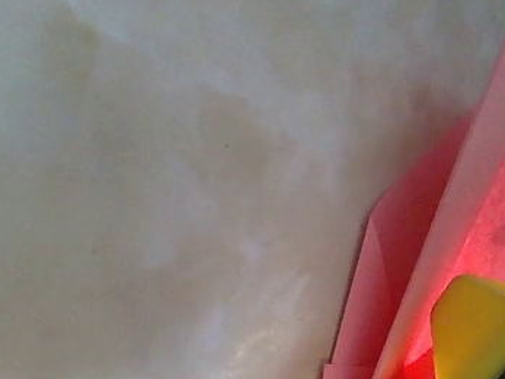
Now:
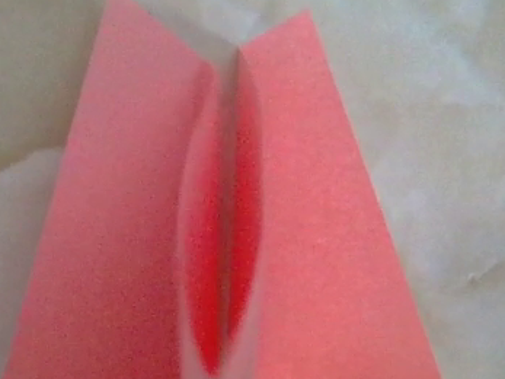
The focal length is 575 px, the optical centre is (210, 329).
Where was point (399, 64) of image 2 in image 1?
out of view
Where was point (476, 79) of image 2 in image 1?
out of view
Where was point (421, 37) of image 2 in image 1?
out of view
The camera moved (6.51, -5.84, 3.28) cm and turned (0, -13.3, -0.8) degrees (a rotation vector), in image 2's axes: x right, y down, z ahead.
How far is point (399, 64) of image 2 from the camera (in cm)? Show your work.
In image 1: out of view, so can't triangulate
Depth ≈ 11.0 cm
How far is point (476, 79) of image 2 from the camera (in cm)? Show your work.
In image 1: out of view, so can't triangulate
Depth ≈ 12.0 cm
